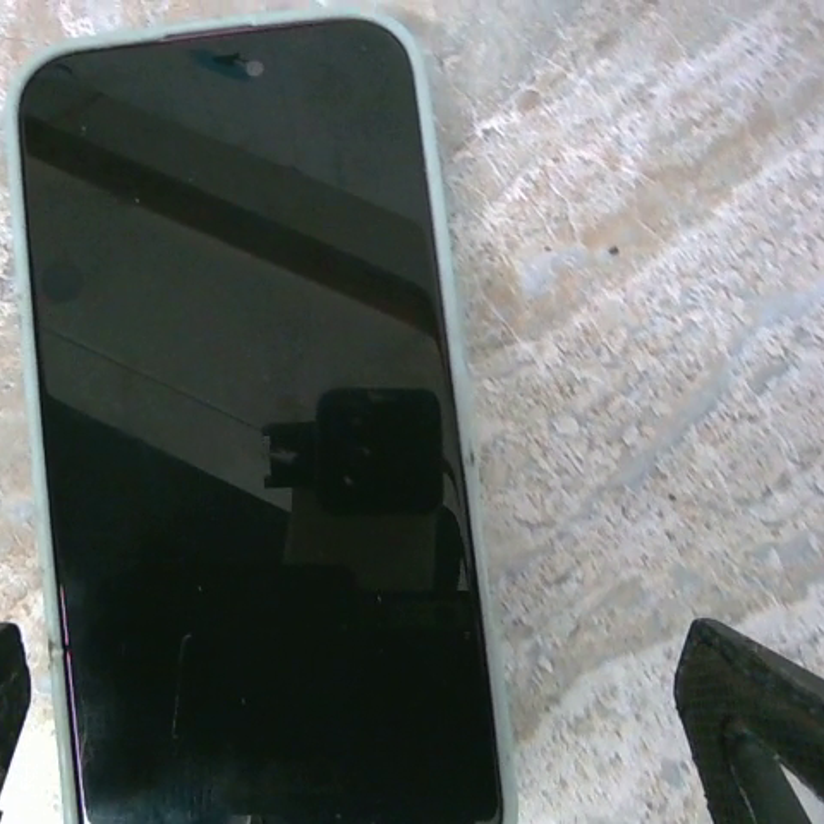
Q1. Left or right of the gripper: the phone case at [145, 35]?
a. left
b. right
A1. a

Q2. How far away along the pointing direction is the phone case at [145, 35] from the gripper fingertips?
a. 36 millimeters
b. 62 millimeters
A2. b

